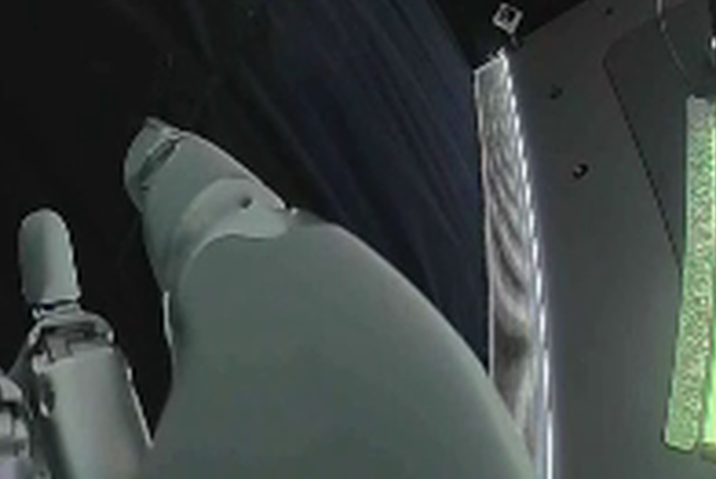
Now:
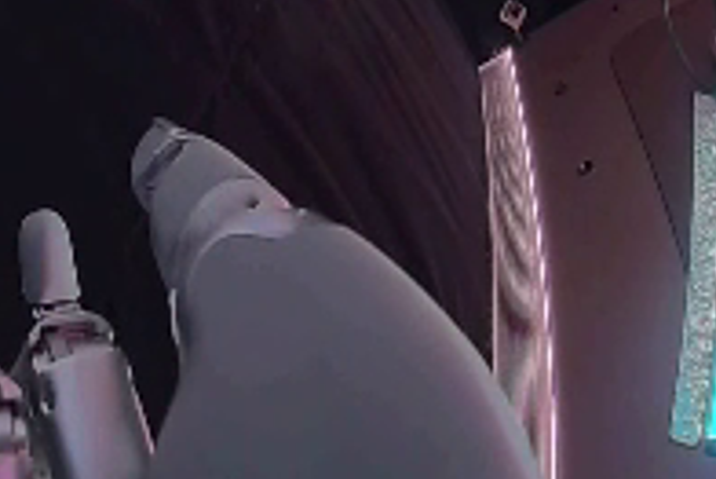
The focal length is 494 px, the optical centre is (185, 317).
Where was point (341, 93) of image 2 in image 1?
[335, 99]
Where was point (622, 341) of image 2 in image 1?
[618, 344]
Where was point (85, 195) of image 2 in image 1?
[85, 198]
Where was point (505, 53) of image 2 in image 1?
[500, 56]
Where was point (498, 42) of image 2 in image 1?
[493, 45]
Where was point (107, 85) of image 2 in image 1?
[100, 93]
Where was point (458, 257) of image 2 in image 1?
[454, 262]
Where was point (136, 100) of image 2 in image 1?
[130, 105]
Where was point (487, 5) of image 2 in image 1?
[482, 11]
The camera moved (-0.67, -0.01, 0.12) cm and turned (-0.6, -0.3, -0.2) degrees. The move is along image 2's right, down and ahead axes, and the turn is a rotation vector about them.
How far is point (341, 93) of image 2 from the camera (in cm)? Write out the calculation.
In image 1: (335, 99)
Lens distortion: too large to triangulate
Depth by eye ≈ 129.8 cm
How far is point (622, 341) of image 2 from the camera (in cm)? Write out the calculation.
In image 1: (618, 344)
Lens distortion: too large to triangulate
Depth by eye ≈ 144.2 cm
